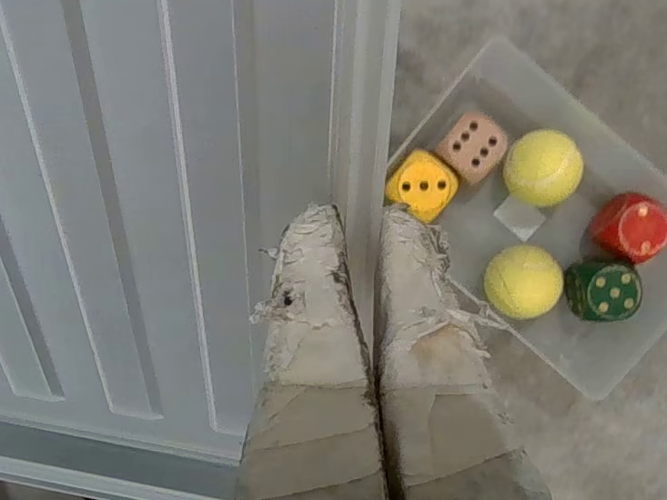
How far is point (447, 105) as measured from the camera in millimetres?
481

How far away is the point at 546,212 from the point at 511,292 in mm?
98

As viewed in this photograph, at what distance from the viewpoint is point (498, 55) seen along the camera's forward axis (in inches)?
18.52

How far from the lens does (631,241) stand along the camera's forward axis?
49.7 cm

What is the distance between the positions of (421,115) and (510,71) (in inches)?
3.61

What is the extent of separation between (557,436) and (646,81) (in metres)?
0.336

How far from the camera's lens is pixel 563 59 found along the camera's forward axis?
21.27 inches

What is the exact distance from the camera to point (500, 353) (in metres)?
0.549

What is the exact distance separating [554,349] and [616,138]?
0.645 feet

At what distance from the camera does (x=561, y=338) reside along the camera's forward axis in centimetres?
54.7

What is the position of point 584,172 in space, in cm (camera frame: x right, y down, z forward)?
(21.6, -6.7, 51.6)

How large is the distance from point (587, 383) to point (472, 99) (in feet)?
0.839

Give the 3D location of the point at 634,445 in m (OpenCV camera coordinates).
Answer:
(0.283, 0.184, 0.558)

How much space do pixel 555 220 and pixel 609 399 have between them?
0.580 ft

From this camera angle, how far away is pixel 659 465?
561mm

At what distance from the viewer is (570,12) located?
0.539 meters

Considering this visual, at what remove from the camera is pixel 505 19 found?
539 millimetres

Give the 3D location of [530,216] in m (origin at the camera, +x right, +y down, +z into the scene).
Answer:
(0.178, -0.030, 0.539)
